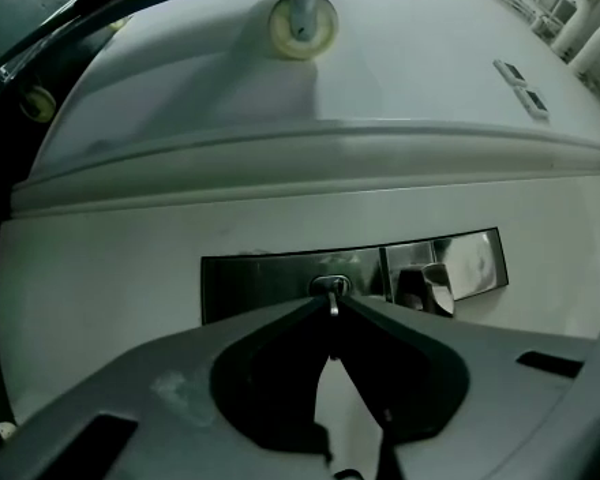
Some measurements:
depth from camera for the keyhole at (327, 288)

17.7 cm

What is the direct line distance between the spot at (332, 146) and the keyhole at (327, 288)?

17.1 cm

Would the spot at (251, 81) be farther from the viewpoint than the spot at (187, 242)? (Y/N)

Y

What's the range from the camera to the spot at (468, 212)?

18.3 cm

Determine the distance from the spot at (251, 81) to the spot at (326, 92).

13.9 cm

